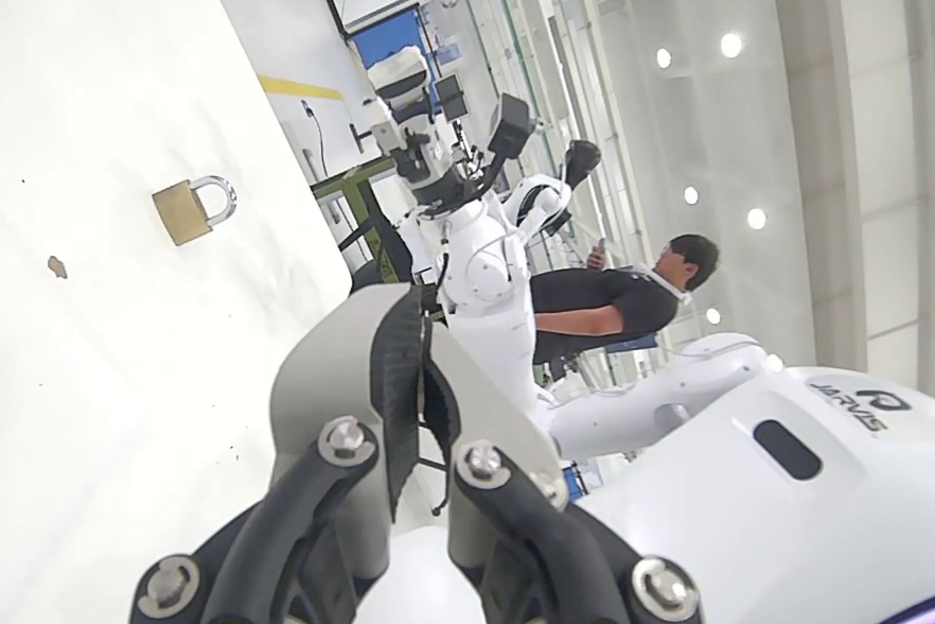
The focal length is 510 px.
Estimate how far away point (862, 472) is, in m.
0.33
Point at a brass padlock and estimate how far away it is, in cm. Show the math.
Pixel: (180, 206)
Opposite edges: (187, 181), (209, 231)
Span in the image = √((209 − 187)² + (231 − 181)²) = 55 px
Actual span ≈ 4.2 cm
Depth = focal length × actual span / span in the image = 510 × 4.2 / 55 = 38.9 cm
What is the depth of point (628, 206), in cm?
582.2
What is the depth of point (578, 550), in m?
0.07
